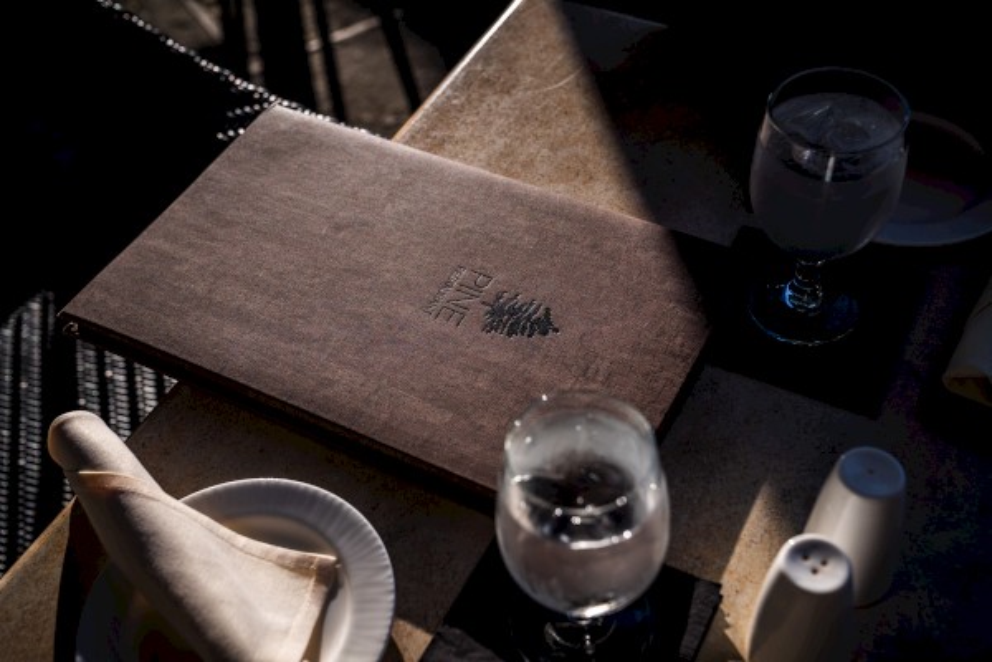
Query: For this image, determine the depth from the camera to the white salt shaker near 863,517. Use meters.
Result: Approximately 0.783m.
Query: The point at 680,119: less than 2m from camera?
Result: yes
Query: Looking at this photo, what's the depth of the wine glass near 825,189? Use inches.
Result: Roughly 33.6in from the viewpoint.
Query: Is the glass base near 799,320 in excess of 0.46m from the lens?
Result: yes
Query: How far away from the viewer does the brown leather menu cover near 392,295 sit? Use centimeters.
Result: 92.8cm, roughly.
